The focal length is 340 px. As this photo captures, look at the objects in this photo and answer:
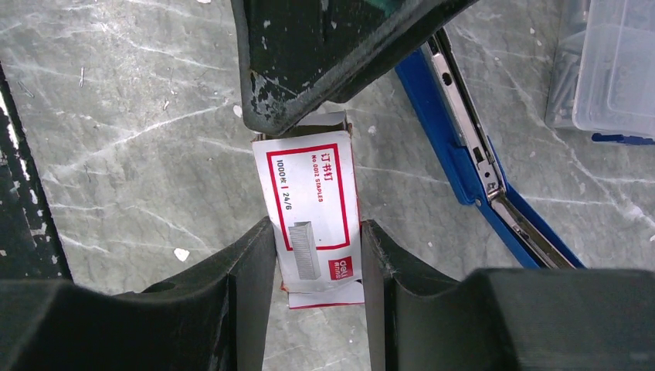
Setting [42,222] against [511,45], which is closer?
[42,222]

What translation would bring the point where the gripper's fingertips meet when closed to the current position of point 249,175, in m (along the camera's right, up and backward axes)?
(-0.053, 0.024, -0.085)

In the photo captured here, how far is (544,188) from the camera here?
10.50 inches

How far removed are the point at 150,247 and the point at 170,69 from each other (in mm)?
121

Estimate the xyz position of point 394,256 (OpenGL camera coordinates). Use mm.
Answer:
(17, -21, -95)

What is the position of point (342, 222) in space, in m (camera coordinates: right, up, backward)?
(0.004, -0.015, -0.133)

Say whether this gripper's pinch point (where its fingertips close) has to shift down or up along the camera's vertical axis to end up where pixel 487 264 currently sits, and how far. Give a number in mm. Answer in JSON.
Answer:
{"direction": "down", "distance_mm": 46}

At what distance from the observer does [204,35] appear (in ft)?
0.725

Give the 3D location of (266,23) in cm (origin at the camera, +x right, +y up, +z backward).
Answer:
(-1.7, 4.1, -8.6)

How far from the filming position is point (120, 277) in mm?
228

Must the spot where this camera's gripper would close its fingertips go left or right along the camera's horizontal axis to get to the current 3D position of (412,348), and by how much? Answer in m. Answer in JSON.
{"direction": "right", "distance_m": 0.020}

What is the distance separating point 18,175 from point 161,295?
0.229m

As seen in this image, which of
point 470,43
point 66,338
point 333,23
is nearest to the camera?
point 66,338

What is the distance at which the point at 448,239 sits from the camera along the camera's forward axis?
0.259 metres

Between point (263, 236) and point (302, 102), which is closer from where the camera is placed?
point (302, 102)

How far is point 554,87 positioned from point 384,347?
25.8 cm

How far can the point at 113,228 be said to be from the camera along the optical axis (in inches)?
8.85

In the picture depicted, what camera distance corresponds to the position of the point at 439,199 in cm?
25.5

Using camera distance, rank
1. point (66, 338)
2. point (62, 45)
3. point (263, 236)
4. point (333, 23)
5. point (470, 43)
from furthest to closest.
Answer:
point (470, 43) > point (62, 45) > point (263, 236) > point (333, 23) > point (66, 338)

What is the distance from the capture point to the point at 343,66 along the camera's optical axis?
0.082 meters

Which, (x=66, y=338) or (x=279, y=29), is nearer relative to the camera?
(x=66, y=338)

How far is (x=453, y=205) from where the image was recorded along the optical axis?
10.13 inches

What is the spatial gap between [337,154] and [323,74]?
4.2cm

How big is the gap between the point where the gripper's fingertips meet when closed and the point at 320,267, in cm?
1.8

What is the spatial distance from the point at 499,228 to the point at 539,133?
0.299ft

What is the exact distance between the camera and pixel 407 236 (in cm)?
25.4

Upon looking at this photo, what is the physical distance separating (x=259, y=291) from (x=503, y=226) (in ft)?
0.597
